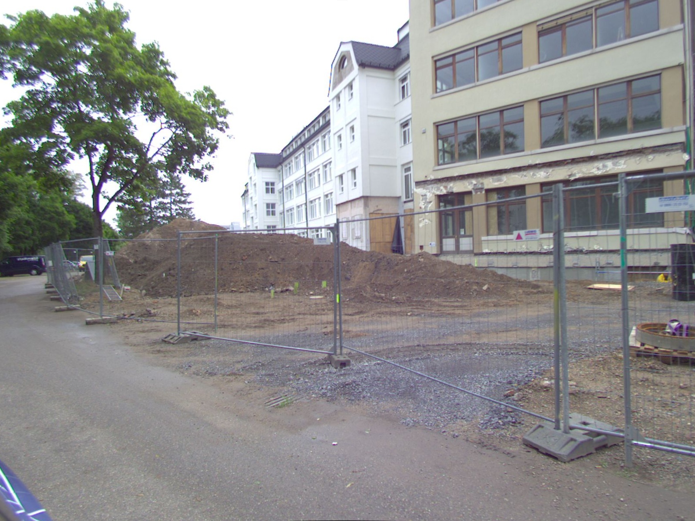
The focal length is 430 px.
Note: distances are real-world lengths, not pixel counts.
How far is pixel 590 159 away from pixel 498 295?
11.5 meters

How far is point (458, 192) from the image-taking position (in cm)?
2497

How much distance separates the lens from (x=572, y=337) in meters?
7.48

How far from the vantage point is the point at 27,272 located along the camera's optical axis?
142 ft

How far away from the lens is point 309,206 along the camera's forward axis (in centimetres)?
6378

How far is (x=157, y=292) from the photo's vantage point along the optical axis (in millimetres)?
17312

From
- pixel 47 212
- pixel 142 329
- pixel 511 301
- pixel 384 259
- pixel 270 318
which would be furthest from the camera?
pixel 47 212

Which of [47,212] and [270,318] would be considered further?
[47,212]

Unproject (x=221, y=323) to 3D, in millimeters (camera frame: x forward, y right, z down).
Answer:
(9914, -2888, 1401)

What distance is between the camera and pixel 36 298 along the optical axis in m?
17.1

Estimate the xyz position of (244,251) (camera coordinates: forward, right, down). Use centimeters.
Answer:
(1833, -435, -39)

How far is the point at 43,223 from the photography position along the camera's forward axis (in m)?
57.5

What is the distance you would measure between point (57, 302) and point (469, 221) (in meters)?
20.2

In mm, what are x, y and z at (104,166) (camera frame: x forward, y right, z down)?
(18064, -10149, -3820)

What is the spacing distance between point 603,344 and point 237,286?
12.6 meters

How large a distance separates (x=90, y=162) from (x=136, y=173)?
1717 millimetres

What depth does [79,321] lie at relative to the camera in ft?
36.7

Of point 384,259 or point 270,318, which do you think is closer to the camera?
point 270,318

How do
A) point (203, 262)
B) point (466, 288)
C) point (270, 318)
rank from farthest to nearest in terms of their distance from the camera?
point (203, 262) → point (466, 288) → point (270, 318)

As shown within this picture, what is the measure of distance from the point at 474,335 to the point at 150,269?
18.2 metres

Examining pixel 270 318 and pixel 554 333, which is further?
pixel 270 318

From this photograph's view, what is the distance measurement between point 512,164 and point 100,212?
19.7 m

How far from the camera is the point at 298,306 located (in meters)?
12.6
